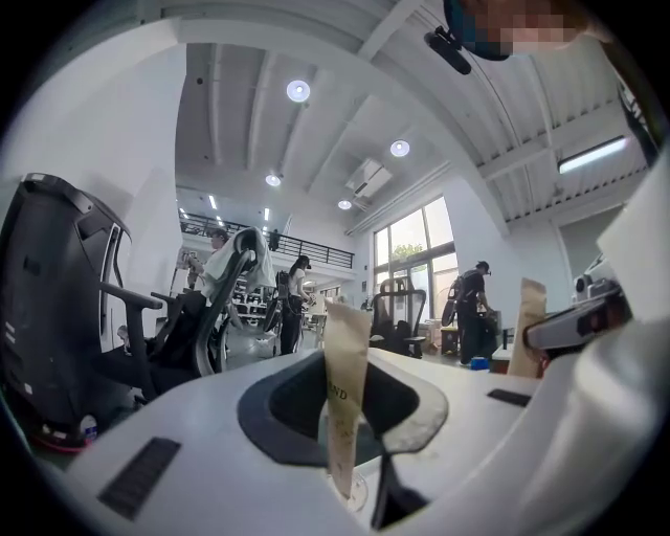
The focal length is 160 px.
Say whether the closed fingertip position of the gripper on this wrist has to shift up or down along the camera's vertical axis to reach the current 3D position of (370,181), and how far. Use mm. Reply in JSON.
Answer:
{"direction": "up", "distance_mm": 2915}

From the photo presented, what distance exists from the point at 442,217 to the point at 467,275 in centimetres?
263.4

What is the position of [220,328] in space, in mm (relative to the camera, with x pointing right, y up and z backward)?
(-568, -296, -641)

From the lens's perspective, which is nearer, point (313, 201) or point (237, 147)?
point (237, 147)

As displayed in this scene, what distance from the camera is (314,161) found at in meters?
4.985

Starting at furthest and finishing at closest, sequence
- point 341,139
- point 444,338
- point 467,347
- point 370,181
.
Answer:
1. point 370,181
2. point 341,139
3. point 444,338
4. point 467,347

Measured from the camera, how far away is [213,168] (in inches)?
179.80

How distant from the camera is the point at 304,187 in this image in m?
6.037

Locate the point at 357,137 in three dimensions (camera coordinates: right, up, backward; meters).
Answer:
(0.634, 3.964, -3.975)

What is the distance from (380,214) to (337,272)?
2.855 m

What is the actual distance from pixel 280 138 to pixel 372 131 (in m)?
2.981

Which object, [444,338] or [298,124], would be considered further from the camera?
[298,124]

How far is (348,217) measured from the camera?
23.196 feet

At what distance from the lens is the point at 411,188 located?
4.371m

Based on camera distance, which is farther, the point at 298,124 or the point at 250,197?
the point at 250,197

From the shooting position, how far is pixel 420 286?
4322 millimetres

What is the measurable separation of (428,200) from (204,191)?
7904 millimetres

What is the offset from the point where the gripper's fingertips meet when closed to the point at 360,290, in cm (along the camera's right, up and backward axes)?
(93.5, -84.5, -599.6)

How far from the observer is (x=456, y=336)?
8.073ft

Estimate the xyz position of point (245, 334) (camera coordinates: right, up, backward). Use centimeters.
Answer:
(-218.6, -160.7, -331.5)

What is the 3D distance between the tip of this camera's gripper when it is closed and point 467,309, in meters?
2.834

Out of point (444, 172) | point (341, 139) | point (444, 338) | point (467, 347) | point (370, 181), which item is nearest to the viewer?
point (467, 347)

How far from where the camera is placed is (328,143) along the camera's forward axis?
171.84 inches

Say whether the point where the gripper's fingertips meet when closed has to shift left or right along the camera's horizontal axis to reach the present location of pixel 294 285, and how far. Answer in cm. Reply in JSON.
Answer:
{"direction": "left", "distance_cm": 60.4}

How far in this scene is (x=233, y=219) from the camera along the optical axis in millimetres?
6151

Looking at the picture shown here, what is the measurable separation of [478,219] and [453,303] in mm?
2162

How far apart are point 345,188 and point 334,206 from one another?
1088 mm
